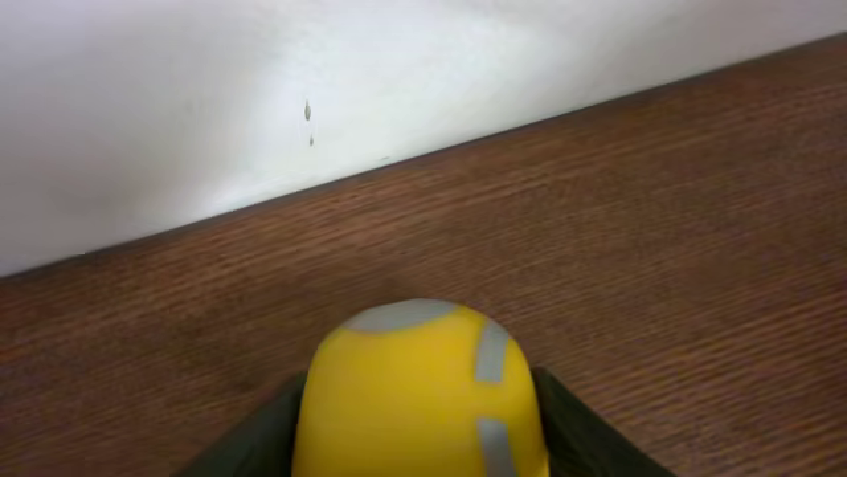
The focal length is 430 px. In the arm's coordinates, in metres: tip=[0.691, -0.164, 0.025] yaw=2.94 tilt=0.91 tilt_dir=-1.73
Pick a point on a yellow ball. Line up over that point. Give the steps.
Yellow ball: at (418, 410)
Going straight down, the gripper lands at: (420, 391)
Offset right in the picture ≈ 0.001 m
Offset up in the picture ≈ -0.005 m
Picture right, in the arm's axes = (cos(yaw), sin(yaw)) = (cos(2.94), sin(2.94)) = (-0.980, 0.200)
Picture up, in the arm's axes = (-sin(yaw), cos(yaw)) = (-0.200, -0.980)
Move = offset right · picture right + offset up · picture up = 0.001 · (-0.980, 0.200) + (-0.005) · (-0.200, -0.980) = (0.000, 0.005) m
Goal = tip + move = (0.691, -0.164) + (0.000, 0.005) = (0.691, -0.159) m
Length of the move = √(0.000² + 0.005²) = 0.005 m
Lined up already (within 0.02 m)? 0.005 < 0.02, so yes
